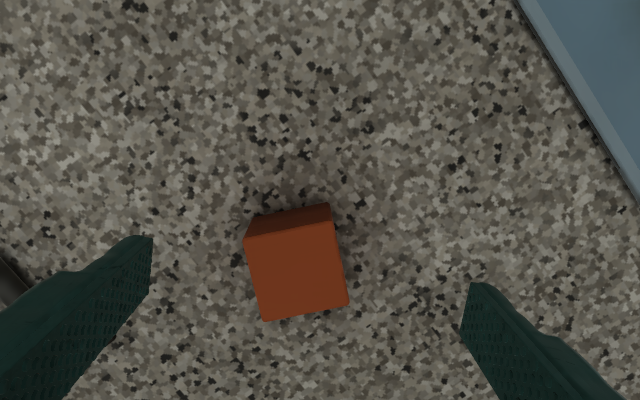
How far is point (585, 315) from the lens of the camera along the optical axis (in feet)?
1.100

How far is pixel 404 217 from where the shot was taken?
31.9 cm

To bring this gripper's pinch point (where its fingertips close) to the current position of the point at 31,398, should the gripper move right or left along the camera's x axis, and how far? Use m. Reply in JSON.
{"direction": "left", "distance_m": 0.062}

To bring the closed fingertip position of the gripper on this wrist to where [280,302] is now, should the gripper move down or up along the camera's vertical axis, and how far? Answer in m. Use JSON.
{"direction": "down", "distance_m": 0.021}

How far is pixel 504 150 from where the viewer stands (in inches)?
12.27

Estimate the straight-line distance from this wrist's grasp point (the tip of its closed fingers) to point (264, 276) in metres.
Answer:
0.073

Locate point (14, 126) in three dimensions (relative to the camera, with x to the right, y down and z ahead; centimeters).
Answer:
(-18.4, -4.4, 30.3)

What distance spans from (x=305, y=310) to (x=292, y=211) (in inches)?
2.47

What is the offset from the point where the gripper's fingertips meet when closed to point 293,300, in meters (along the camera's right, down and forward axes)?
(-0.011, 0.020, 0.071)

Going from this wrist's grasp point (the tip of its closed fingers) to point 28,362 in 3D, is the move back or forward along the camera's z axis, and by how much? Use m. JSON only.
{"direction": "back", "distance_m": 0.095}

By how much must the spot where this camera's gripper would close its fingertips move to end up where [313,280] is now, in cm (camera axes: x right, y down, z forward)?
(0.0, 0.8, 6.9)

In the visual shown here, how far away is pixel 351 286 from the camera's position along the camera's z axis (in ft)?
1.076

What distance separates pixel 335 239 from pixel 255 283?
0.050m

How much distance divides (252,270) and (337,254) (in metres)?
0.047

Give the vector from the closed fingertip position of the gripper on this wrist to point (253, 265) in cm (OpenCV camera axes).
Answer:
(-3.2, 0.0, 6.6)

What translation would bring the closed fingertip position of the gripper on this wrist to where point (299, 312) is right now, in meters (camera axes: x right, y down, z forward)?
(-0.007, 0.027, 0.072)

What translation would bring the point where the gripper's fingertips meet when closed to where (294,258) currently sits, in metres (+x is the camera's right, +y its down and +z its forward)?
(-0.010, -0.004, 0.066)

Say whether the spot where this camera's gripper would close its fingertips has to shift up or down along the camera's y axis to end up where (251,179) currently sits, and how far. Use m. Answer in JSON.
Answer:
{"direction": "up", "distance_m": 0.048}

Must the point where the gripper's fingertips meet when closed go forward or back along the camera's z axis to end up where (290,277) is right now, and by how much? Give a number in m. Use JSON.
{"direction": "forward", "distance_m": 0.068}

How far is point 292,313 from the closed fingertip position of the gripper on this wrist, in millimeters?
78
